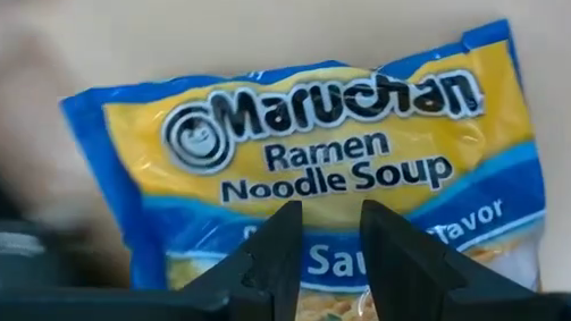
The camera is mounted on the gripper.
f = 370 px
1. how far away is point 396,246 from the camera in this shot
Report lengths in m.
0.076 meters.
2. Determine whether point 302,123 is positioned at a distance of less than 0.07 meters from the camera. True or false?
False.
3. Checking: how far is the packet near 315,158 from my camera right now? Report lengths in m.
0.111 meters.
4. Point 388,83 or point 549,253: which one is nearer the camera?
Point 388,83.
